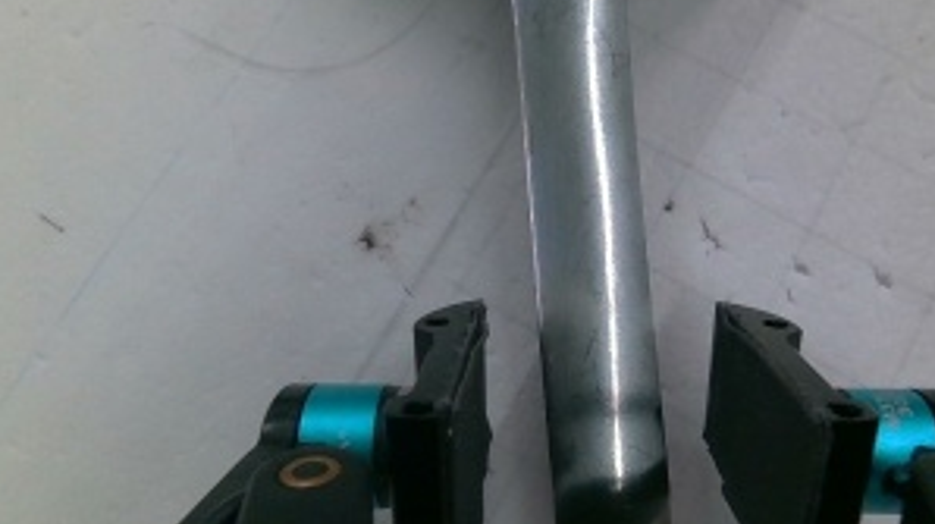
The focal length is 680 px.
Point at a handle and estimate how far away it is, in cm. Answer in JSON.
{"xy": [582, 186], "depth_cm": 9.9}
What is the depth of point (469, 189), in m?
0.120
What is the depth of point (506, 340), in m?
0.115
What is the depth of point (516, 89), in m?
0.124
